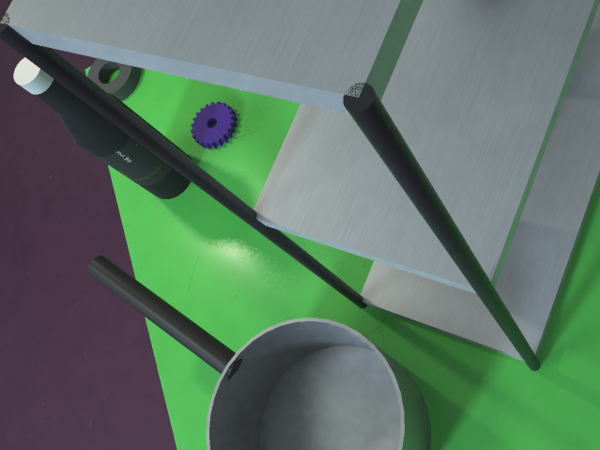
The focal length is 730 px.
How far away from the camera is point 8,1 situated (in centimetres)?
228.1

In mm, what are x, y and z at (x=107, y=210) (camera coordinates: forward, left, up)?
(1827, 480, 35)

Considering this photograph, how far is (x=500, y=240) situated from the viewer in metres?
0.414

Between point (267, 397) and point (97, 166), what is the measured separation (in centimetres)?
133.8

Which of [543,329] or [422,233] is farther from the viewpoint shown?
[543,329]

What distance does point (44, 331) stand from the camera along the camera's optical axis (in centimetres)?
177.4

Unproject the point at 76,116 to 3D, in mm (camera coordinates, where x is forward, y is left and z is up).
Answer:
(683, 208, 101)

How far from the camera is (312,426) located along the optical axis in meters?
0.665

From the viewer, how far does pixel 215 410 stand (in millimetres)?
614

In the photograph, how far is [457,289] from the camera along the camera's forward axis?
25.37 inches

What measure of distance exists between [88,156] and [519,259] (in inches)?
59.07

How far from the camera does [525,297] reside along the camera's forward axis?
61.9 cm

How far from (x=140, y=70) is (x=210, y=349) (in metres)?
0.433

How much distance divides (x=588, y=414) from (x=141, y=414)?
3.901ft

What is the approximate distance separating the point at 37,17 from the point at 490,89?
27.4 centimetres

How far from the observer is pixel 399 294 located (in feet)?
2.181

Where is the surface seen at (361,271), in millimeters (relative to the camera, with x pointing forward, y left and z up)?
(703, -60, -45)

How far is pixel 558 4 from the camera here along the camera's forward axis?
0.451 metres

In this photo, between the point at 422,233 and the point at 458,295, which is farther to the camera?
the point at 458,295

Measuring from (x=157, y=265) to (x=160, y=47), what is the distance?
0.567 meters
